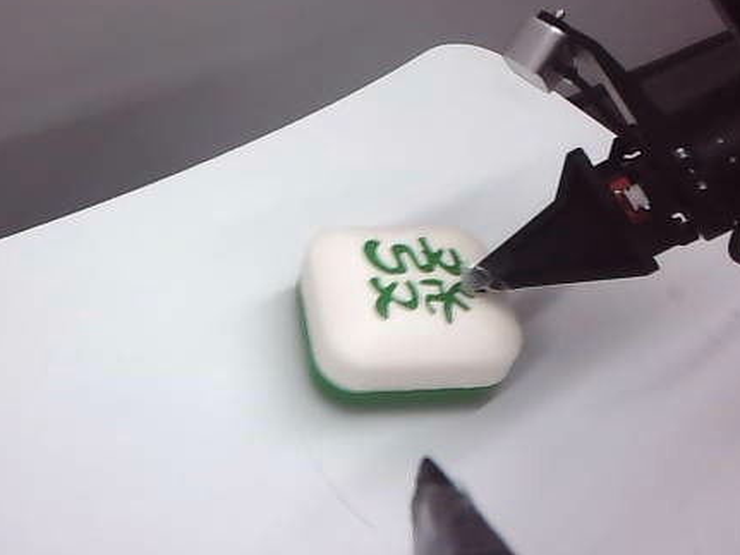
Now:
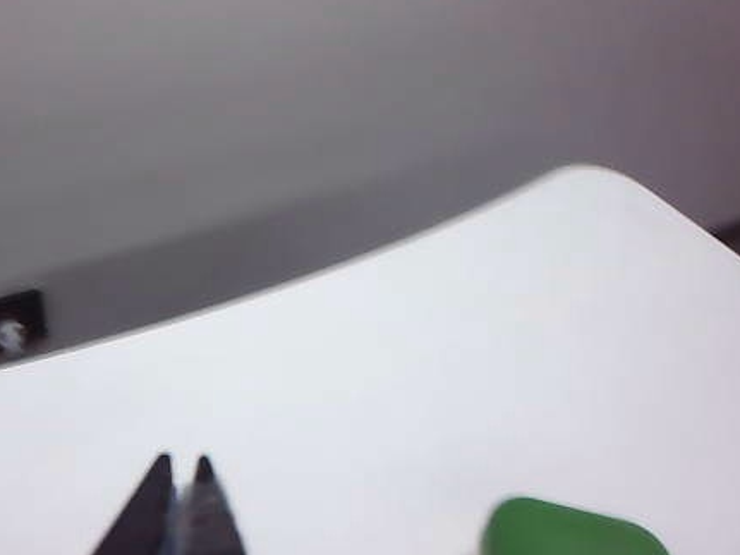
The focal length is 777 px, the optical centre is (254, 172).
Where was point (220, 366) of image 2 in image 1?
[79, 278]
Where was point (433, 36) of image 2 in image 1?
out of view
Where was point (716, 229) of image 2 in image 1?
hidden
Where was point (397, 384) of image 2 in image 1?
[277, 280]
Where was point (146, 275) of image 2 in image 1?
out of view
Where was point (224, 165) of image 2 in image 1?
[63, 54]
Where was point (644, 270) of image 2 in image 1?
[511, 146]
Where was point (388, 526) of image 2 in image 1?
[279, 434]
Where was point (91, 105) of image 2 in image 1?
out of view
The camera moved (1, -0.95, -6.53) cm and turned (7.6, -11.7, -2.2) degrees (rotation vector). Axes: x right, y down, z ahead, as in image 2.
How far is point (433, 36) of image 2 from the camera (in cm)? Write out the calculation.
Match in image 1: out of view, so can't triangulate
Depth by eye ≈ 97.1 cm
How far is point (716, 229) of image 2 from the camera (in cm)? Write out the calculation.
Match in image 1: hidden, so can't triangulate
Depth by eye ≈ 155.9 cm
